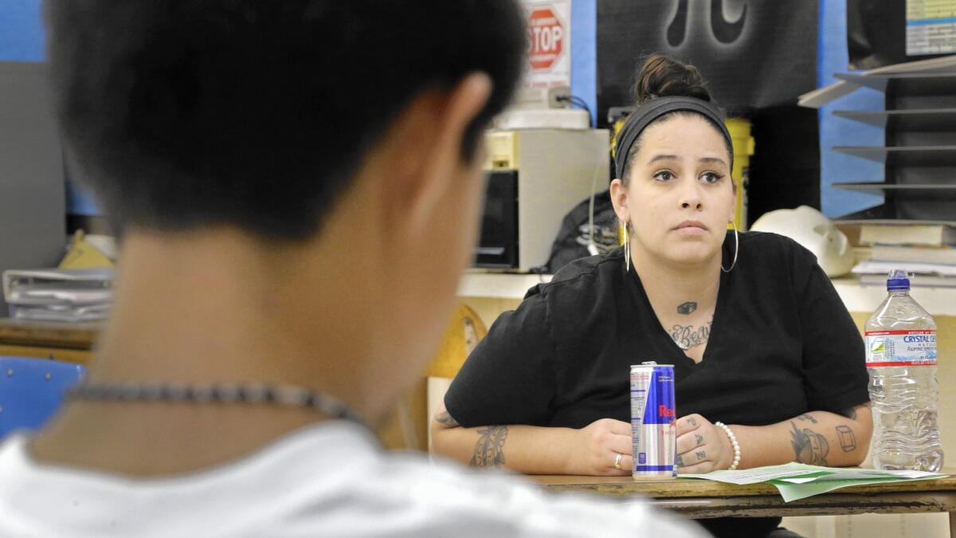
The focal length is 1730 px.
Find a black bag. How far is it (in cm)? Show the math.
Pixel: (581, 233)
Edges: (546, 269), (613, 206)
Size in pixels = sqrt((613 - 546)^2 + (269 - 206)^2) = 92 px
Real size: about 15.9 cm
Distance = focal length * real size / size in pixels = 1730 * 15.9 / 92 = 299.0 cm
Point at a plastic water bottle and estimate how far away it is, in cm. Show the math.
Pixel: (903, 381)
Edges: (897, 270), (908, 469)
Size in pixels = sqrt((908 - 897)^2 + (469 - 270)^2) = 199 px
Real size: about 26.6 cm
Distance = focal length * real size / size in pixels = 1730 * 26.6 / 199 = 231.2 cm
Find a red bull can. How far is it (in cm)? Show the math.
Pixel: (653, 422)
Edges: (651, 362), (655, 479)
Size in pixels = sqrt((655 - 651)^2 + (479 - 362)^2) = 117 px
Real size: about 13.2 cm
Distance = focal length * real size / size in pixels = 1730 * 13.2 / 117 = 195.2 cm
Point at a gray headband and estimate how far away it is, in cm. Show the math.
Pixel: (658, 112)
Edges: (617, 138), (715, 106)
Size in pixels = sqrt((715 - 617)^2 + (138 - 106)^2) = 103 px
Real size: about 13.4 cm
Distance = focal length * real size / size in pixels = 1730 * 13.4 / 103 = 225.1 cm
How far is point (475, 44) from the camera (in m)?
1.090
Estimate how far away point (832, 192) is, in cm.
291.2
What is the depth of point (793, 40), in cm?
294.8
